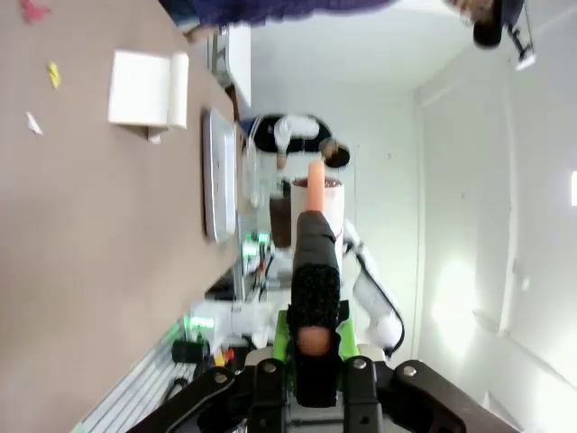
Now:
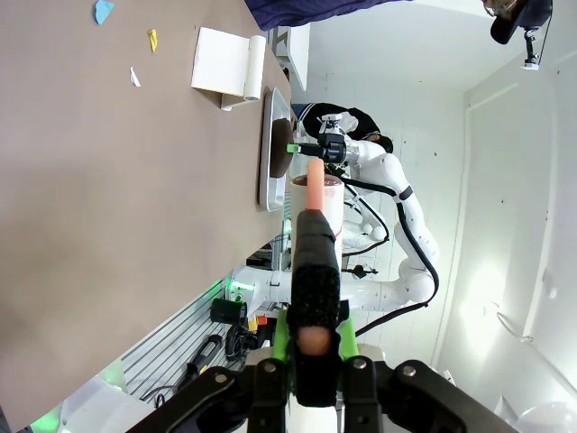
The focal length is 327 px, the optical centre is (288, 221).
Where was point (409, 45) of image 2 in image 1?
[355, 50]
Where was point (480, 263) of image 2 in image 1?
[446, 261]
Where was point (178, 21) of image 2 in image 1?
[87, 48]
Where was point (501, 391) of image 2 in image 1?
[486, 387]
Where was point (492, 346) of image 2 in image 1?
[470, 342]
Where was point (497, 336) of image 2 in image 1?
[473, 334]
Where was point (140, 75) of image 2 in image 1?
[40, 120]
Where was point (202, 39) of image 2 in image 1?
[117, 66]
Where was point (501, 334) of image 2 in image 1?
[477, 331]
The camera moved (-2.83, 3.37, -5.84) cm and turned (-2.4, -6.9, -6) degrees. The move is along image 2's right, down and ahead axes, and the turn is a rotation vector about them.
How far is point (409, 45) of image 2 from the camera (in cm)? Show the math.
Same point in image 1: (355, 50)
Lens distortion: too large to triangulate
Depth by eye: about 269.6 cm
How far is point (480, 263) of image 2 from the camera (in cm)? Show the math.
Same point in image 1: (446, 261)
Lens distortion: too large to triangulate
Depth by eye: about 297.6 cm
